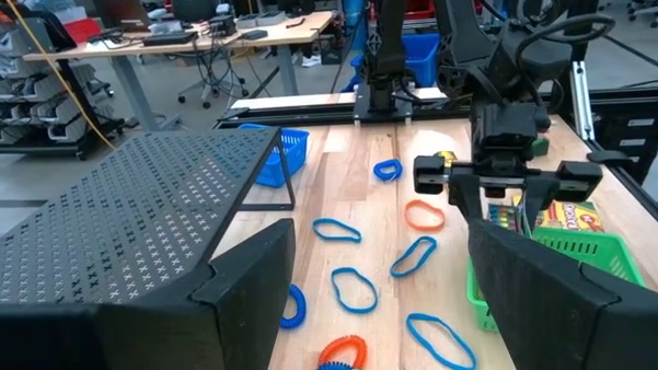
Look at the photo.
If the end effector travels 90 millimeters straight along where it's pointed, does it stop short of the orange coil near (354, 342)? True or false?
True
How far in front of the tool tip does the green basket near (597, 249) sit along the tool axis, ignoring sideways offset? Tell me briefly.
236 millimeters from the fingertips.
Is the green basket to the gripper's left or to its right? Tell me briefly.
The answer is right.
what sideways move puts the gripper in line with the orange coil near (354, 342)? Tell me briefly.
For the orange coil near (354, 342): 10 millimeters to the left.
